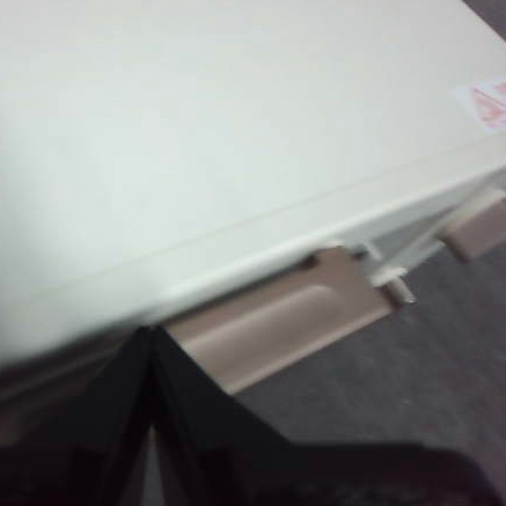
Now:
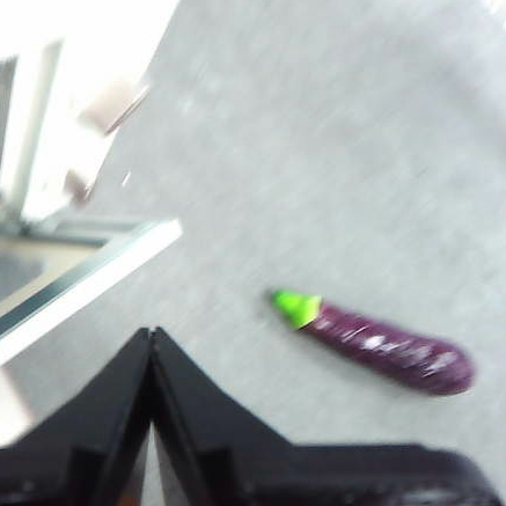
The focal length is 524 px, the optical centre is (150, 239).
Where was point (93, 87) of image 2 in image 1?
[473, 209]
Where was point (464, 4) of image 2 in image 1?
out of view
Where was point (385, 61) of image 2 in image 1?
out of view
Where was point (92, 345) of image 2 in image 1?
hidden
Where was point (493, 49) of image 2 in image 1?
out of view
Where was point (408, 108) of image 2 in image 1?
out of view
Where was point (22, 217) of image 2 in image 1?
hidden
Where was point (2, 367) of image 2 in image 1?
hidden
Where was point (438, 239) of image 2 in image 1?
out of view
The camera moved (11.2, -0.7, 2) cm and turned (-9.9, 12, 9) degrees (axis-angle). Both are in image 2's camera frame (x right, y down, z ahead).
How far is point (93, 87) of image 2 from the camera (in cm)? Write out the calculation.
In image 1: (473, 209)
Lens distortion: small
Without the rotation = (473, 209) rotated by (9.9, -12, -9) degrees = (330, 85)
Shift in x = 330 − 93 = 237 px
Pixels from centre = 330 − 150 = 180 px
Depth = (focal length × move right − pixels from centre × move ahead) ÷ shift = (524 × 11.2 − 180 × 2) ÷ 237 = (5868.8 − 360) ÷ 237 = 5508.8 ÷ 237 = 23.2 cm
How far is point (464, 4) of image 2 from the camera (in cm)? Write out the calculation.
In image 1: out of view, so can't triangulate
Depth by eye ≈ 71.1 cm
